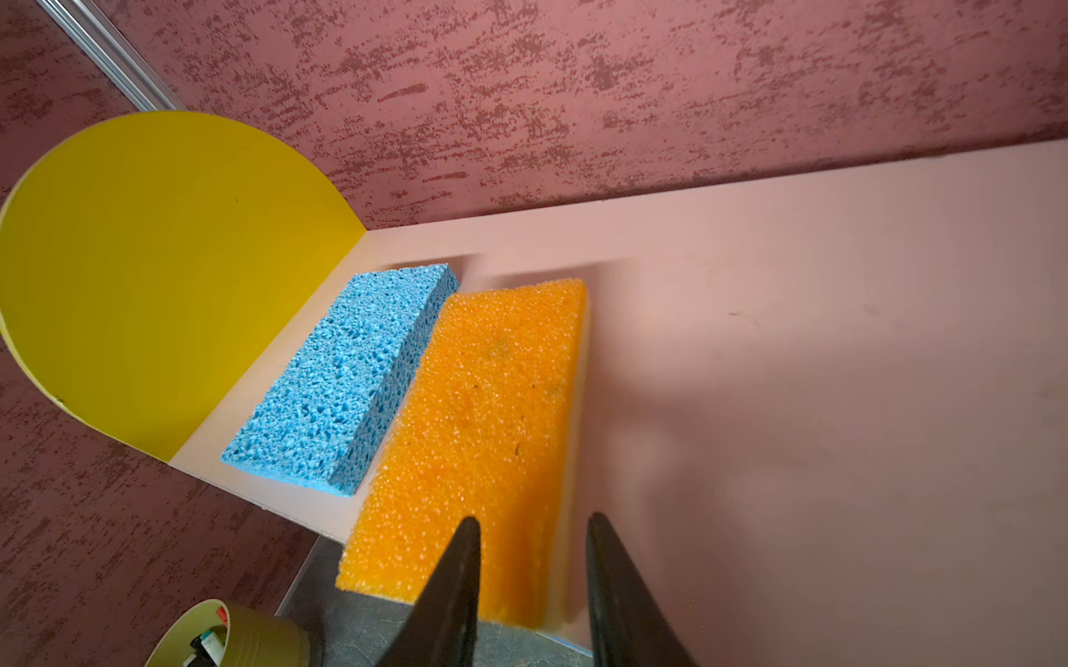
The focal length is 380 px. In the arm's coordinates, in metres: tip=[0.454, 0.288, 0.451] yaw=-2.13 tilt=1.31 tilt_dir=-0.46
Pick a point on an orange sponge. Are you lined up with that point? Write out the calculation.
Orange sponge: at (491, 416)
Going straight down, the gripper lands at: (536, 552)
Gap right in the image ~ -0.014 m
Gap up in the image ~ 0.041 m
Image right, in the arm's axes = (cos(yaw), sin(yaw)) = (cos(-2.13), sin(-2.13)) = (-0.531, -0.848)
Image up, in the arm's axes = (-sin(yaw), cos(yaw)) = (0.848, -0.531)
Move = gap right * image right + gap up * image up = -0.014 * (-0.531, -0.848) + 0.041 * (0.848, -0.531) = (0.042, -0.010) m
Goal = tip + move = (0.454, 0.288) + (0.042, -0.010) = (0.496, 0.278) m
Distance to move = sqrt(0.042**2 + (-0.010)**2) = 0.043 m
Lined up (within 0.02 m)? 0.043 >= 0.02, so no
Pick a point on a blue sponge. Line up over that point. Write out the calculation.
Blue sponge: at (347, 382)
Going straight down, the gripper lands at: (536, 552)
Gap right in the image ~ -0.091 m
Gap up in the image ~ 0.079 m
Image right, in the arm's axes = (cos(yaw), sin(yaw)) = (cos(-2.13), sin(-2.13)) = (-0.531, -0.848)
Image up, in the arm's axes = (-sin(yaw), cos(yaw)) = (0.848, -0.531)
Move = gap right * image right + gap up * image up = -0.091 * (-0.531, -0.848) + 0.079 * (0.848, -0.531) = (0.115, 0.035) m
Goal = tip + move = (0.454, 0.288) + (0.115, 0.035) = (0.569, 0.323) m
Distance to move = sqrt(0.115**2 + 0.035**2) = 0.120 m
Lined up before moving (within 0.02 m)? 0.120 >= 0.02, so no
